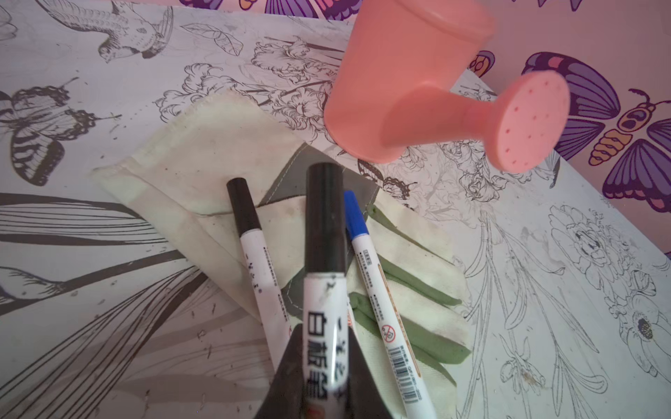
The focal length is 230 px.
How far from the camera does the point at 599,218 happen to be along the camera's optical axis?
0.309 metres

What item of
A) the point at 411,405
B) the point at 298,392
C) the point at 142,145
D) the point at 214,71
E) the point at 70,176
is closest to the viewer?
the point at 298,392

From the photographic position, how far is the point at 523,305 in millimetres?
201

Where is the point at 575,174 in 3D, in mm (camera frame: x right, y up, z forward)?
(381, 42, 354)

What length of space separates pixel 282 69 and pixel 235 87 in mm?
65

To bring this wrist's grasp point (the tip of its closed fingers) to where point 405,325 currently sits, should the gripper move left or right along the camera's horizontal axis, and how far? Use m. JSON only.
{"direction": "right", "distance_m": 0.055}

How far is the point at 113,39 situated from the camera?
0.216m

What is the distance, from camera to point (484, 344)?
0.173m

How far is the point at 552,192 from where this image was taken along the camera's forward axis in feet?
1.005

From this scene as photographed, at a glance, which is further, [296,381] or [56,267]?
[56,267]

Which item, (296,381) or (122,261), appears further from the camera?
(122,261)

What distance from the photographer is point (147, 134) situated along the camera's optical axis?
0.178 metres

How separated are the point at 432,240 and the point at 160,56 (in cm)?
29.2

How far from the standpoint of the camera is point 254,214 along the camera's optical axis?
147 mm

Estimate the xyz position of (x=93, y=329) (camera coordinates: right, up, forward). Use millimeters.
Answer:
(-113, -58, 116)

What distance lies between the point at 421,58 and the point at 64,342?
0.801 ft

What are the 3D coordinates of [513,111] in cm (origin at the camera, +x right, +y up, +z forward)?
(8.2, 3.7, 10.1)

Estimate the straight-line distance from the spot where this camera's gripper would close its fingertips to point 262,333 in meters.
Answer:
0.057

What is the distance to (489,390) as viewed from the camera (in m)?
0.158

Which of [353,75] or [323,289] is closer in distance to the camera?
[323,289]

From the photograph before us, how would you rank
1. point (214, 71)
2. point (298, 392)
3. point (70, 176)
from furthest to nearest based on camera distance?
point (214, 71) > point (70, 176) > point (298, 392)

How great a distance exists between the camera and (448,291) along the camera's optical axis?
0.560ft

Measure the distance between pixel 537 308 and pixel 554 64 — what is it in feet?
1.309

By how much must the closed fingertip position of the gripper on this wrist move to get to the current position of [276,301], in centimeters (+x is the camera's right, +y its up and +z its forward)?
(-2.4, 0.1, 3.5)

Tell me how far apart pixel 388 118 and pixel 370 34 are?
5.6 cm

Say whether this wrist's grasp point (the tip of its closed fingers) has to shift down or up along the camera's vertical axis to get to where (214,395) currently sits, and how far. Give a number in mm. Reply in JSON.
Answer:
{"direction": "down", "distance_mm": 38}

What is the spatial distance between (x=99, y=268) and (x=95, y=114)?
0.375 feet
